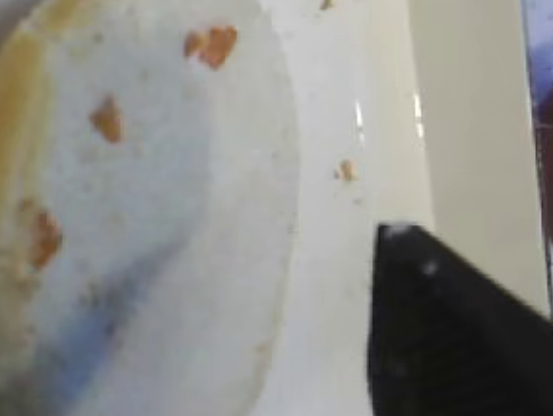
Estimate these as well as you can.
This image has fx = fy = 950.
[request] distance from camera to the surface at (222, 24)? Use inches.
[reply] That's 5.8 in.
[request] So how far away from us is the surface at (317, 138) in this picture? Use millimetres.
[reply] The depth is 209 mm.
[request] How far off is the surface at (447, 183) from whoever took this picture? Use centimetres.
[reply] Roughly 24.5 cm.
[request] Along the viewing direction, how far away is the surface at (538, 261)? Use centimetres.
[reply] The depth is 24.5 cm.
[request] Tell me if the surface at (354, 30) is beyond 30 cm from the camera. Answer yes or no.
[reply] no
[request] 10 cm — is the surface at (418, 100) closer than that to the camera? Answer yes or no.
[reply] no
